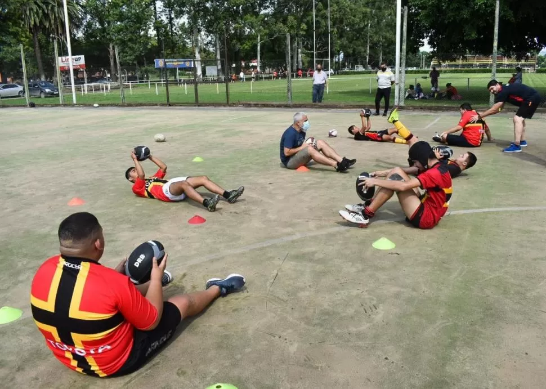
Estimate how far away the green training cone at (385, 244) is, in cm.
516.4
